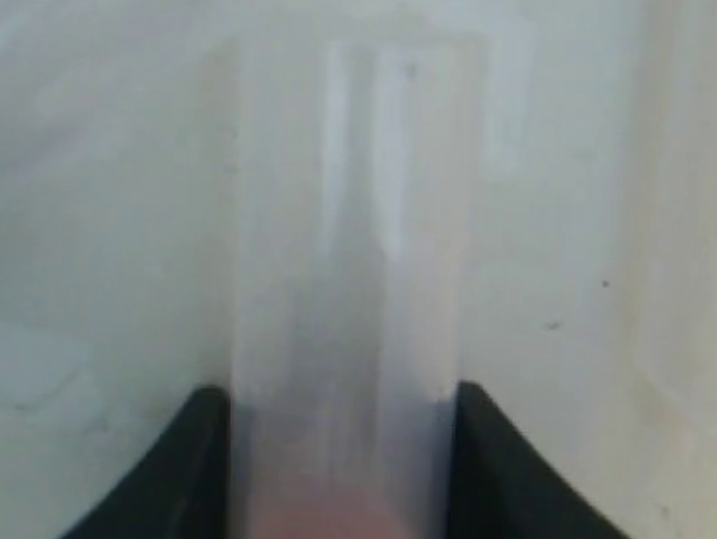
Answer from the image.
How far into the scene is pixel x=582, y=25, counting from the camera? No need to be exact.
About 0.11 m
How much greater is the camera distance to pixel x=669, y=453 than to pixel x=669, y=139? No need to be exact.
About 0.02 m
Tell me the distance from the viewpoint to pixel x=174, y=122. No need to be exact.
About 0.11 m
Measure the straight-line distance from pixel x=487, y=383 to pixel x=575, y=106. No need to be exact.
About 0.04 m
